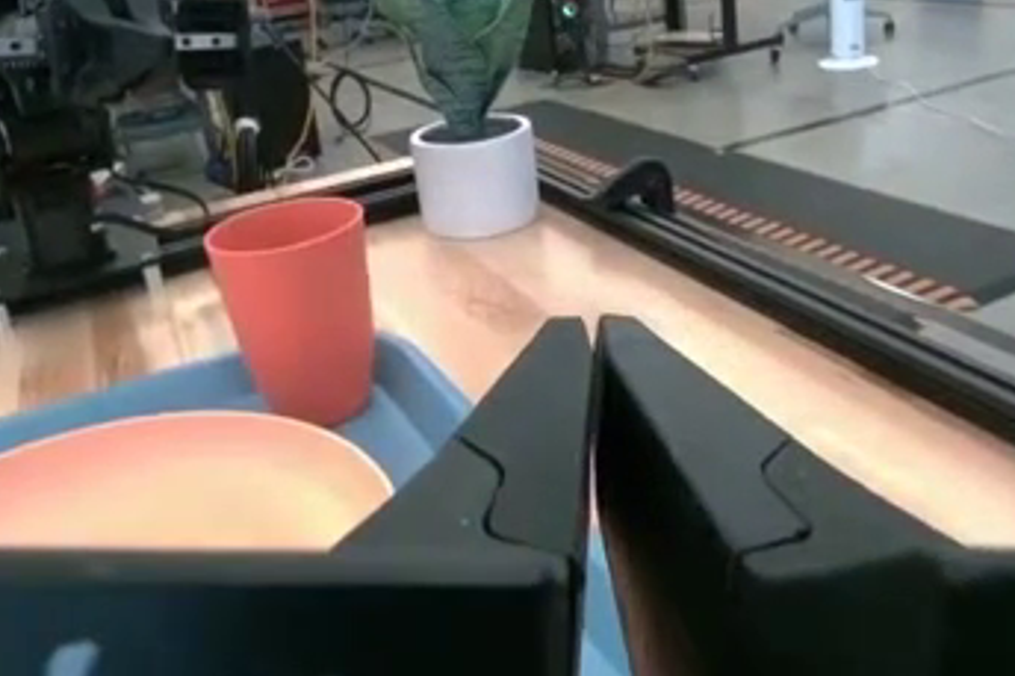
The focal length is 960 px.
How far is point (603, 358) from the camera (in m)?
0.093
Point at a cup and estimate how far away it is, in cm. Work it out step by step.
Pixel: (326, 335)
Opposite edges: (230, 321), (371, 307)
Size in the image = √((371 - 230)² + (321 - 307)²) = 142 px
Real size ≈ 6.9 cm
Distance from the camera = focal length · real size / size in the image = 960 · 6.9 / 142 = 46.6 cm
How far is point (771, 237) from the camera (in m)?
2.918
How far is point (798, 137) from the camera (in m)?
3.807
